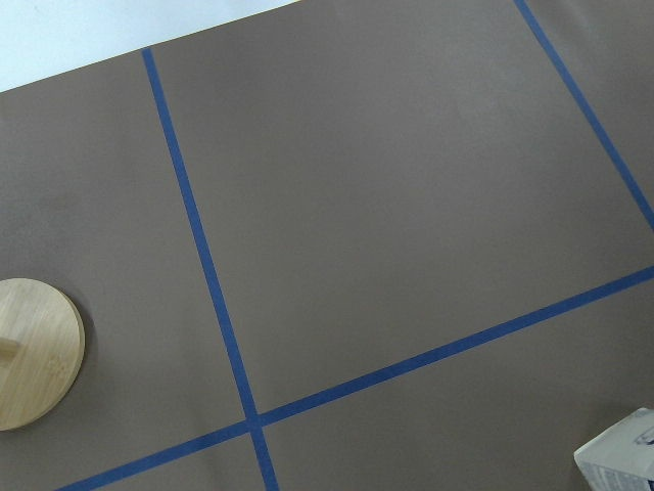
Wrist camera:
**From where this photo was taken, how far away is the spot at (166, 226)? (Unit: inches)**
17.6

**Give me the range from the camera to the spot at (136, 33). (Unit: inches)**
23.3

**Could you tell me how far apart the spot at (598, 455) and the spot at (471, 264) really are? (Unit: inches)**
6.9

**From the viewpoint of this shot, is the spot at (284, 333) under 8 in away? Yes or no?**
no

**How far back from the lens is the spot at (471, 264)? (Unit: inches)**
17.0

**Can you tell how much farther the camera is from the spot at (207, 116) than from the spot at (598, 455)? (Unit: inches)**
5.1

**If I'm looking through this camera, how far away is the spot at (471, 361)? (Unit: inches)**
16.0

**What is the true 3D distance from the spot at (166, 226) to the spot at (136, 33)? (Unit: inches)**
11.7

